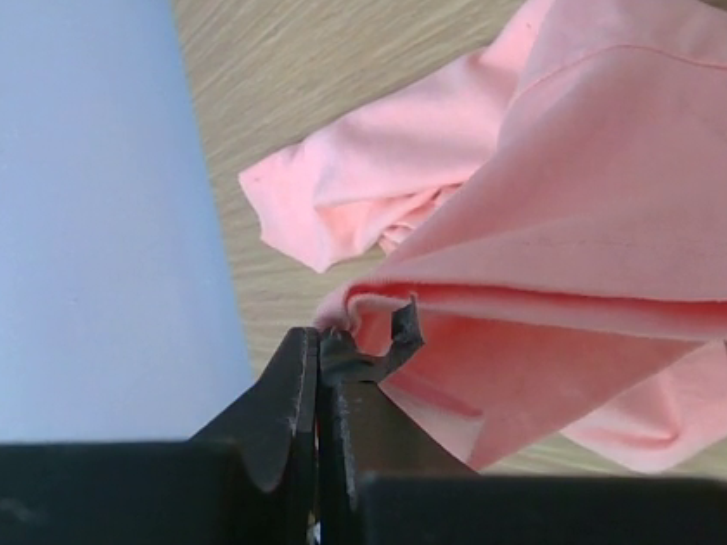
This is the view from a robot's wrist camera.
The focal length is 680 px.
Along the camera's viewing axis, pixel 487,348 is 18 cm out.
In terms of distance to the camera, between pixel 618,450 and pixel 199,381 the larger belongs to pixel 199,381.
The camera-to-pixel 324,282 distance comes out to 62 cm.
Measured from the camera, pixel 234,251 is 78 cm away.
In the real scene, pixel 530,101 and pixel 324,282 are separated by 39 cm, point to point.
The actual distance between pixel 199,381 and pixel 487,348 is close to 72 cm.
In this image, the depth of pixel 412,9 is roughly 44 cm.
